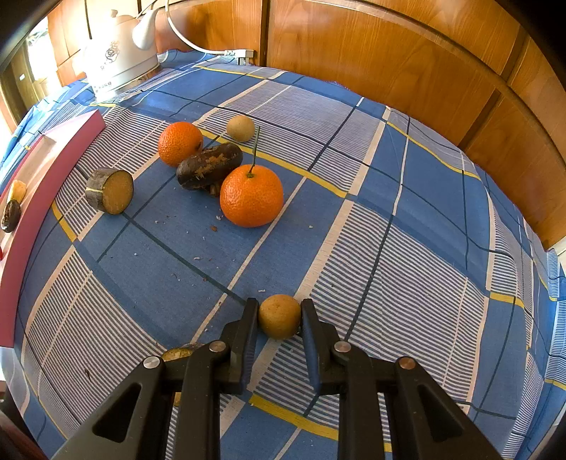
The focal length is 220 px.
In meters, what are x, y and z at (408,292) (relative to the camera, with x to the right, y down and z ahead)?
(0.094, 0.033, 0.134)

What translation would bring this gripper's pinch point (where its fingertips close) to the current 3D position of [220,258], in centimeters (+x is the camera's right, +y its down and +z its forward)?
(-3.8, -2.9, 0.5)

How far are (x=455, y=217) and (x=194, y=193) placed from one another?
248 millimetres

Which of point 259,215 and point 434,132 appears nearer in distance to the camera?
point 259,215

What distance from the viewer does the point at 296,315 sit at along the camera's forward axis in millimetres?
110

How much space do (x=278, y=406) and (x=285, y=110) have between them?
0.270 metres

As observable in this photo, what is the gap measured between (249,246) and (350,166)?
11.6 cm

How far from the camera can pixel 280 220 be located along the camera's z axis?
149 mm

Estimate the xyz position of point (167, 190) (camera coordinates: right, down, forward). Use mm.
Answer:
(-88, -45, 153)

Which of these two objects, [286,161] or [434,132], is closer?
[286,161]

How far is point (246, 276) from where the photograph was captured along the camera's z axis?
0.130m

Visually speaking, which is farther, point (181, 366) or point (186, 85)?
point (186, 85)

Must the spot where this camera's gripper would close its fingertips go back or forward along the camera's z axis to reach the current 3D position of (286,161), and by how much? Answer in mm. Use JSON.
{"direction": "forward", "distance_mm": 44}

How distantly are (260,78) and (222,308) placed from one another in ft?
1.027

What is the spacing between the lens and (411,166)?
0.192m

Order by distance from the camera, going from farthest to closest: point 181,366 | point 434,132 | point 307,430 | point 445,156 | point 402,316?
point 434,132
point 445,156
point 402,316
point 307,430
point 181,366

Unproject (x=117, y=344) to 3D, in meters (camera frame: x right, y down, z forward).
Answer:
(-0.103, 0.062, 0.100)

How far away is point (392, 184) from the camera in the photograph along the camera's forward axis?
174 mm

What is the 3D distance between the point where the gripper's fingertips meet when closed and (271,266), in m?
0.025

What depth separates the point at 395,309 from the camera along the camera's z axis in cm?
12.8

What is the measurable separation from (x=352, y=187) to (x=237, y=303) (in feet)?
0.416

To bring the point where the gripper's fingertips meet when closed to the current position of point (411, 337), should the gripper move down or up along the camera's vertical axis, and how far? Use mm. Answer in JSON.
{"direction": "down", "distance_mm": 25}

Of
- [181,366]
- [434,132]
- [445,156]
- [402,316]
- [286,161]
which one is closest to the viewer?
[181,366]

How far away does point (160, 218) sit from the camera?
142 millimetres

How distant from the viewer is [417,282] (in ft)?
0.453

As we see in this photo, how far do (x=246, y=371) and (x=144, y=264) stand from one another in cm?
10.1

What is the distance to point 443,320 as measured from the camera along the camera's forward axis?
4.96 inches
